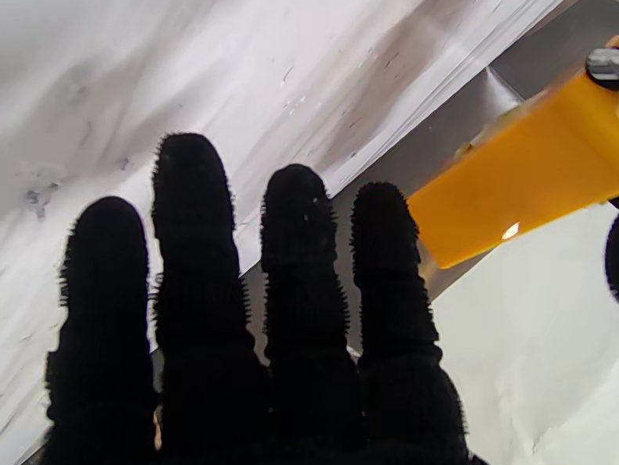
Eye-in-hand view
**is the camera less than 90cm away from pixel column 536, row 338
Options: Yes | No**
Yes

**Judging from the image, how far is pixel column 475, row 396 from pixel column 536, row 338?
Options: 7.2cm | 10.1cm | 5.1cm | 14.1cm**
10.1cm

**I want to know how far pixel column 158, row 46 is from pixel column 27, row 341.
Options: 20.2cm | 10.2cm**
20.2cm

